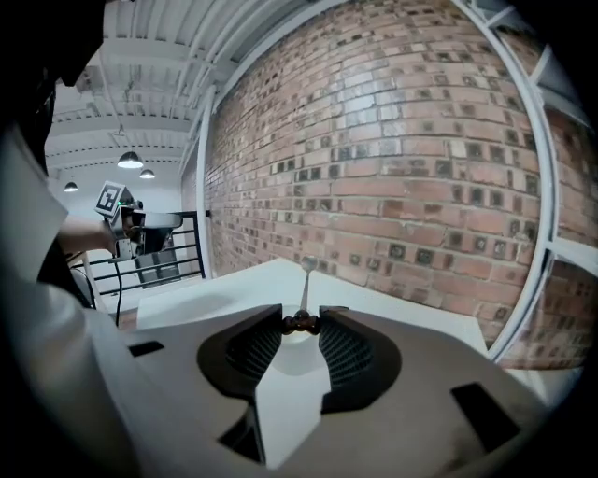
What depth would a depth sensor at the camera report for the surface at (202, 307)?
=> about 32.3 cm
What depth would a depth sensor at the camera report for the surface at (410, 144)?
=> about 28.9 cm
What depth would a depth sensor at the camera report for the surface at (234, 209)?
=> about 104.7 cm
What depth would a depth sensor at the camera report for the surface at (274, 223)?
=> about 72.8 cm
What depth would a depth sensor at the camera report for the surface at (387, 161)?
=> about 34.6 cm
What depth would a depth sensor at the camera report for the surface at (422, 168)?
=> about 28.4 cm
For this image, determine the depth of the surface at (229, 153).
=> about 105.0 cm
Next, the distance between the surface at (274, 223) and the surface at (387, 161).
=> about 56.7 cm
